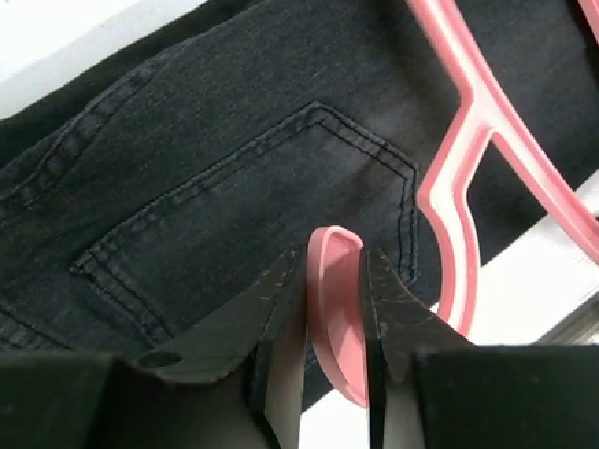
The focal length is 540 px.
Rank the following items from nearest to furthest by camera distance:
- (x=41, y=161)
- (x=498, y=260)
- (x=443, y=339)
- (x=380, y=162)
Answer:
(x=443, y=339)
(x=41, y=161)
(x=380, y=162)
(x=498, y=260)

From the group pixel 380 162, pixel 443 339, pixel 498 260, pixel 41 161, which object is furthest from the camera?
pixel 498 260

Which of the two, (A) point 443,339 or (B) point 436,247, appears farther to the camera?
(B) point 436,247

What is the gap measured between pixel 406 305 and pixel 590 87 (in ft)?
0.75

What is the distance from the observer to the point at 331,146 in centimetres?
22.4

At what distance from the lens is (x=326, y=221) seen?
0.24 m

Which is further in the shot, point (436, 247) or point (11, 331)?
point (436, 247)

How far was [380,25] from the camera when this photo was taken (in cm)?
21.1

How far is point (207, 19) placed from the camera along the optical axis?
0.740 ft

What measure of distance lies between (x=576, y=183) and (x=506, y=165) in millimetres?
55

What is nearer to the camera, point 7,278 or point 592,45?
point 7,278

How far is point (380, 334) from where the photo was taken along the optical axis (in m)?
0.09

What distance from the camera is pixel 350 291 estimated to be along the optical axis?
5.58 inches

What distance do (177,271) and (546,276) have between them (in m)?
0.23

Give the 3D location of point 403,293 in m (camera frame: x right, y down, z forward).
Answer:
(0.020, 0.013, 0.104)

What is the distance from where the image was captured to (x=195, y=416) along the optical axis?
50 millimetres

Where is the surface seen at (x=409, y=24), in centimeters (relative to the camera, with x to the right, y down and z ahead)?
(4.5, -8.3, 21.4)

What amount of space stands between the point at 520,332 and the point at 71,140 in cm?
28.6

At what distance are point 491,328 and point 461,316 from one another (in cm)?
17.7

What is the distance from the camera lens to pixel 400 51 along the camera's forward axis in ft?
0.71

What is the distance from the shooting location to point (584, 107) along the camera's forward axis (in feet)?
0.88

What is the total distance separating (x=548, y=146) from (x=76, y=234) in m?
0.23

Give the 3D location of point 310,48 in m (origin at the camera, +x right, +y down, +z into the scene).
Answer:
(0.004, -0.068, 0.204)
